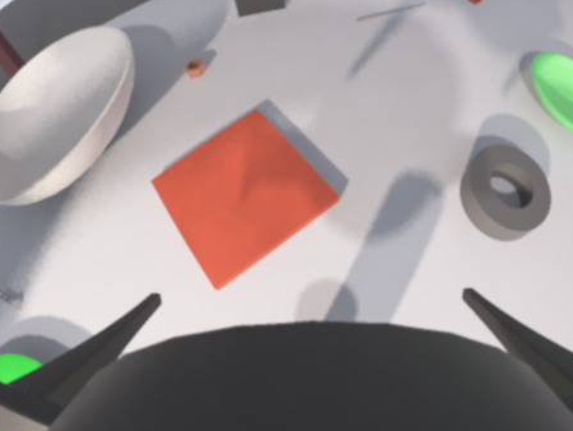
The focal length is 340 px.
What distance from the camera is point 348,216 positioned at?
0.20 meters

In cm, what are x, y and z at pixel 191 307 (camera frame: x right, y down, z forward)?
(-5.7, 5.5, 19.0)

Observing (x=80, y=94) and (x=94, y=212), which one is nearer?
(x=94, y=212)

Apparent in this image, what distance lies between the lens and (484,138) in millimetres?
210

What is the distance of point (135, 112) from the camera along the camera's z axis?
0.26 m

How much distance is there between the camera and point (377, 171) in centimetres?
21.0

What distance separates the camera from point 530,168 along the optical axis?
0.18 m

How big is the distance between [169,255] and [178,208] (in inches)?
1.20

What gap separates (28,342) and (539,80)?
464 mm

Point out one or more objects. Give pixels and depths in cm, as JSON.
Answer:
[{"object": "tile", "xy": [241, 197], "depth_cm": 20.7}, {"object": "bolt", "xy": [13, 301], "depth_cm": 19.5}, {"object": "nut", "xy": [194, 65], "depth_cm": 26.6}, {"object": "bowl", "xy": [54, 117], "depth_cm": 26.9}]

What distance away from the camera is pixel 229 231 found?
199 millimetres

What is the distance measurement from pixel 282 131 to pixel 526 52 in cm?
25.4

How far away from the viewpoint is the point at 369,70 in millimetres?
245

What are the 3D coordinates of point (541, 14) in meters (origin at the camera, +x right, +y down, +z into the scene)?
(0.298, -0.235, 0.265)

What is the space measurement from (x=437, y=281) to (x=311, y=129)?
0.13 m

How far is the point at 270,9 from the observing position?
290mm
